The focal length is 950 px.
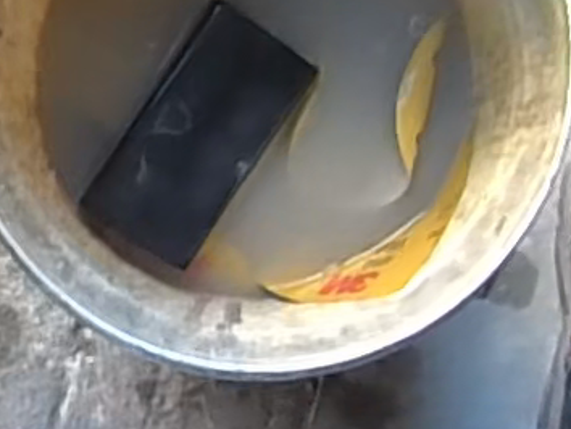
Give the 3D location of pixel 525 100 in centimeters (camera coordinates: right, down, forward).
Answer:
(11.0, -5.3, 44.8)

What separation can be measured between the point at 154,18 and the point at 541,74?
20.7 centimetres

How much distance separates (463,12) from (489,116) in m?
0.062

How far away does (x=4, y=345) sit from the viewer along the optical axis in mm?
646

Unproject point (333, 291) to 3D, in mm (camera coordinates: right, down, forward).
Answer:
(25, 41, 510)

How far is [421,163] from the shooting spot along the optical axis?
52.7 cm

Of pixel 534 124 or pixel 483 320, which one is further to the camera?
pixel 483 320

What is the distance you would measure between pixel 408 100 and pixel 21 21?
210 mm

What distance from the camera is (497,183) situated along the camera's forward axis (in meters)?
0.449

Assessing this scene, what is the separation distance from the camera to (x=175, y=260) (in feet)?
1.689

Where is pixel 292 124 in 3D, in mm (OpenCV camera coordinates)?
(4, -49, 520)

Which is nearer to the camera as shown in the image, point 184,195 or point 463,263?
point 463,263

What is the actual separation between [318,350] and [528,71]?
0.526 ft

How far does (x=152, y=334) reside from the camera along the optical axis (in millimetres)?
416

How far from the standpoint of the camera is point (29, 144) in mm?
479

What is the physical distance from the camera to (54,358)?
64.8 cm

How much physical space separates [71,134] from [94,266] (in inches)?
3.23

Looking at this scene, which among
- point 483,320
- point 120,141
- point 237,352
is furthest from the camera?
point 483,320

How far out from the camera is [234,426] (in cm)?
66.1

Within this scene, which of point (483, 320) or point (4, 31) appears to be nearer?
point (4, 31)

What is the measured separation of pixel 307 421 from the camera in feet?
2.181

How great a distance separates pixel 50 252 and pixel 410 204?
20.4cm

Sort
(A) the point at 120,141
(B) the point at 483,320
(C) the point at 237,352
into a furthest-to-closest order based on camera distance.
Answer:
(B) the point at 483,320
(A) the point at 120,141
(C) the point at 237,352
